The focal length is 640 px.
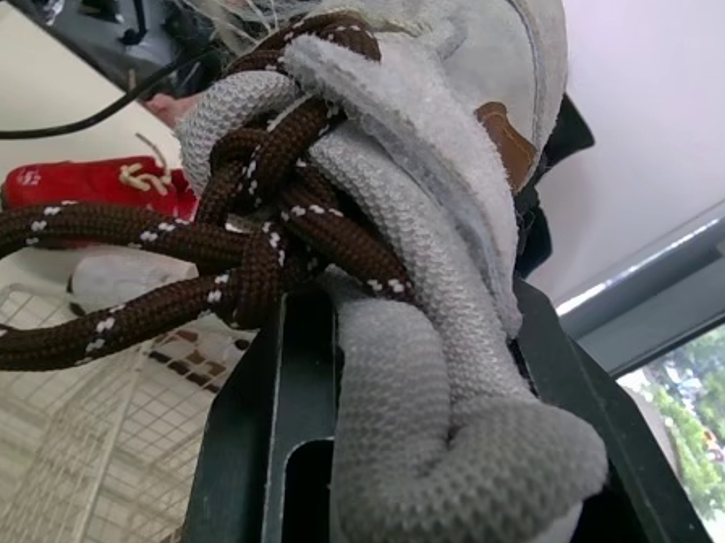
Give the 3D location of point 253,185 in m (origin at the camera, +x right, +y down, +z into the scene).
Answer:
(-0.012, -0.010, 0.071)

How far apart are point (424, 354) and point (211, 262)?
0.087 ft

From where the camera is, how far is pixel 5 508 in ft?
1.082

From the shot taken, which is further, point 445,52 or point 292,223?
point 445,52

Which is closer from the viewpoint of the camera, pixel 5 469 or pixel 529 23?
pixel 529 23

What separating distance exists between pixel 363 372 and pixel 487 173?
0.093 ft

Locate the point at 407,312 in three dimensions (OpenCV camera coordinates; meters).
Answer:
(0.005, 0.004, 0.064)

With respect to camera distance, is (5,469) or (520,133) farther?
(5,469)

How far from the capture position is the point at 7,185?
0.426 metres

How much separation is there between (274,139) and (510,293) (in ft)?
0.104

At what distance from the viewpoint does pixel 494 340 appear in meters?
0.063

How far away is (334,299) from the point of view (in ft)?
0.229

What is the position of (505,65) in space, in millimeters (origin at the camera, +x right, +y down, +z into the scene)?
(27, -39, 118)

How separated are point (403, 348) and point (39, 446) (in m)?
0.371

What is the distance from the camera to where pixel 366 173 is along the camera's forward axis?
0.069 metres

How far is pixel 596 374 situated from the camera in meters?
0.068

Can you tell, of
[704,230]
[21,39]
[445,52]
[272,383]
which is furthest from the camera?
[704,230]

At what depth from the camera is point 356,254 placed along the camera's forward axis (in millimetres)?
66

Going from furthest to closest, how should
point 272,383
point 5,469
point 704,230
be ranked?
1. point 704,230
2. point 5,469
3. point 272,383

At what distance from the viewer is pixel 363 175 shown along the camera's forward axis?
6.9 centimetres

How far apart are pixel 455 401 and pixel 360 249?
1.8 centimetres

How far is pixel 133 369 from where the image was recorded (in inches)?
14.16

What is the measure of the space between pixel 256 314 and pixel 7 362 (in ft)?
0.087
